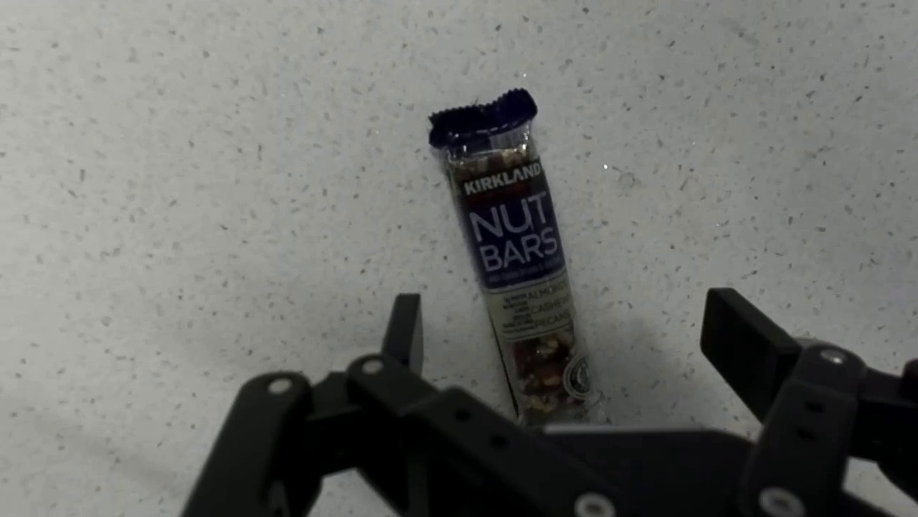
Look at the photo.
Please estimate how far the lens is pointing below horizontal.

~77 degrees

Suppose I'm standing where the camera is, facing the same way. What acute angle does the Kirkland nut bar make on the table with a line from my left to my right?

~77 degrees

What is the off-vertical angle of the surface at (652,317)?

~90 degrees

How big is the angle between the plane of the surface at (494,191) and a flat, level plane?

~7 degrees

